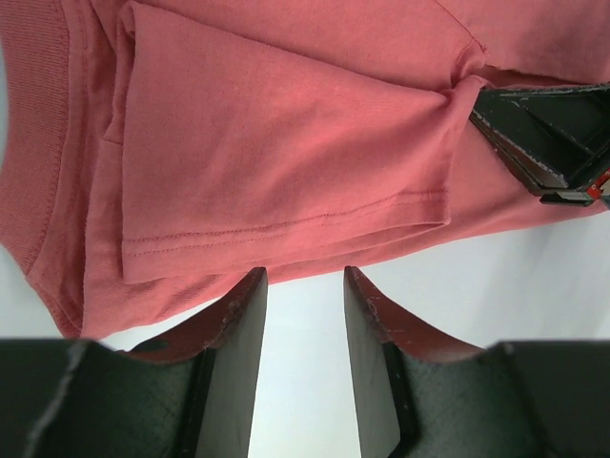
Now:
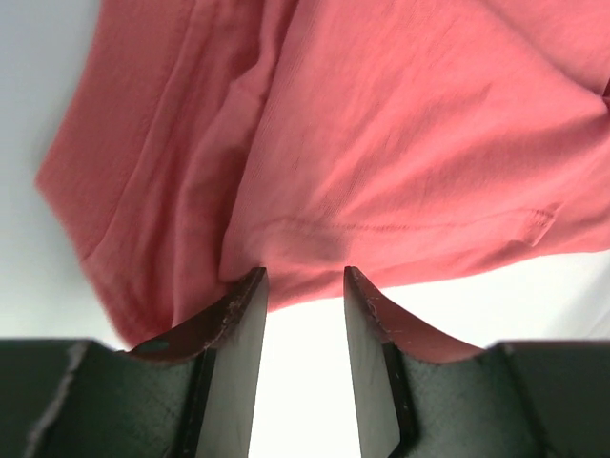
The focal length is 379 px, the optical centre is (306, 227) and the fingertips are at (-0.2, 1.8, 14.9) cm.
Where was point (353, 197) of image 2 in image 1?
[225, 206]
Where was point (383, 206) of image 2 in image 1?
[260, 209]
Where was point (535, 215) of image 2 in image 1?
[427, 195]
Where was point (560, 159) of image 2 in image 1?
[410, 146]
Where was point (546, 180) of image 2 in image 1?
[404, 166]
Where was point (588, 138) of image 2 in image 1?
[432, 125]
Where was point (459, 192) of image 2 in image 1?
[325, 187]
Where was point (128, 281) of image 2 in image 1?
[63, 288]
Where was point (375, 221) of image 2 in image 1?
[258, 223]
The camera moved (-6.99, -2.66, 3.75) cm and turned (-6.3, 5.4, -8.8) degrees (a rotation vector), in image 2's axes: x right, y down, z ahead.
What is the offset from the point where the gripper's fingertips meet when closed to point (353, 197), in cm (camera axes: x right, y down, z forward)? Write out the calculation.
Same point in image 1: (225, 206)
Lens distortion: small
Corrected for the turn = (225, 206) rotated by (6.3, -5.4, 8.8) degrees = (193, 147)
Shift in x = 193 - 353 = -160 px
Pixels from centre = 193 - 306 = -113 px
Depth = (focal length * move right - pixels from centre * move ahead) / shift = (379 * (-6.99) - (-113) * 3.75) / (-160) = (-2649.21 - (-423.75)) / (-160) = -2225.46 / (-160) = 13.9 cm
Right of the camera = (x - centre x) * depth / focal length = (353 - 306) * 13.9 / 379 = 1.7 cm
Down from the camera = (y - centre y) * depth / focal length = (197 - 227) * 13.9 / 379 = -1.1 cm
Offset = (right, down, depth) - fingertips = (1.7, -1.1, 13.9) - (-0.2, 1.8, 14.9) = (1.9, -2.9, -1.0) cm
Would closing now pinch that exact spot? no
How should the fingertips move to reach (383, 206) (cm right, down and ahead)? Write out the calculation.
Same point in image 1: (260, 209)
Lens distortion: small
Corrected for the turn = (260, 209) rotated by (6.3, -5.4, 8.8) degrees = (229, 156)
Shift in x = 229 - 383 = -154 px
Pixels from centre = 229 - 306 = -77 px
Depth = (focal length * move right - pixels from centre * move ahead) / shift = (379 * (-6.99) - (-77) * 3.75) / (-154) = (-2649.21 - (-288.75)) / (-154) = -2360.46 / (-154) = 15.3 cm
Right of the camera = (x - centre x) * depth / focal length = (383 - 306) * 15.3 / 379 = 3.1 cm
Down from the camera = (y - centre y) * depth / focal length = (206 - 227) * 15.3 / 379 = -0.8 cm
Offset = (right, down, depth) - fingertips = (3.1, -0.8, 15.3) - (-0.2, 1.8, 14.9) = (3.3, -2.6, 0.4) cm
Would closing now pinch that exact spot? no
